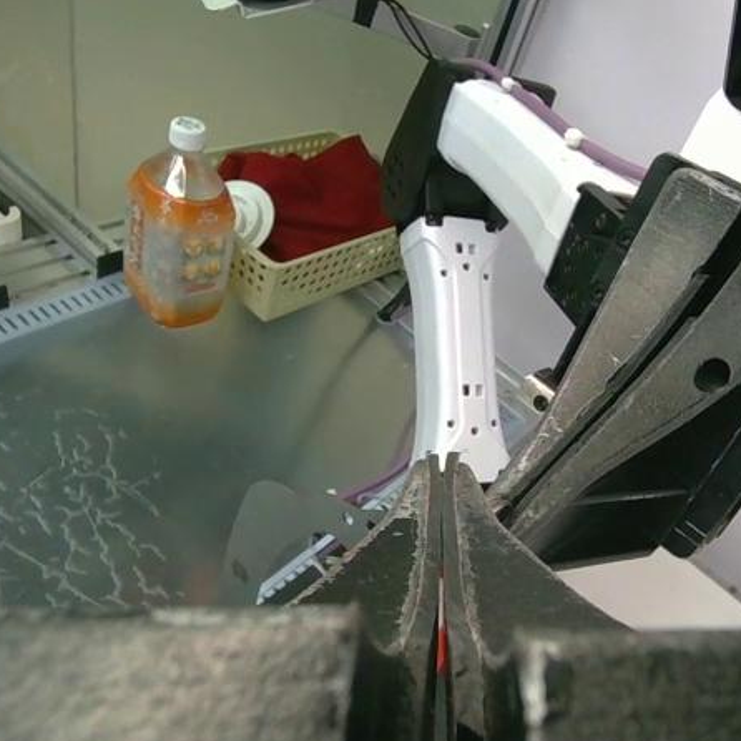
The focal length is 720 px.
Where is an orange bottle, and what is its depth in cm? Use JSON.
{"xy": [181, 205], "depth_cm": 62.9}
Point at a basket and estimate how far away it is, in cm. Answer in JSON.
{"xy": [274, 288], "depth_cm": 74.1}
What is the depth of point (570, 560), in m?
0.194
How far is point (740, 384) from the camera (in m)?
0.181
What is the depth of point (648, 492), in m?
0.200
